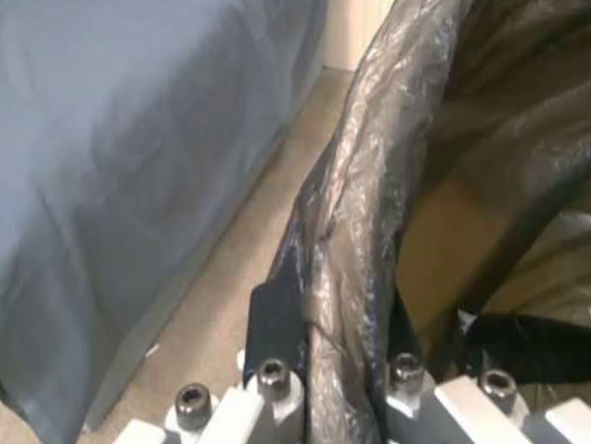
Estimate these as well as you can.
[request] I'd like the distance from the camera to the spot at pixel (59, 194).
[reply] 0.377m.
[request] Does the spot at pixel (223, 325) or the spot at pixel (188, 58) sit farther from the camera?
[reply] The spot at pixel (223, 325).
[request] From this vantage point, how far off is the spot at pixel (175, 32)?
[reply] 0.510m.
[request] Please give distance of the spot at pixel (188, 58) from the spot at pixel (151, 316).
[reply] 0.260m.
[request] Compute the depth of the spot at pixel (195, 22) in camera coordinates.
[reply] 0.524m.
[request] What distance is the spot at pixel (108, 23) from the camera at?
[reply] 0.535m.
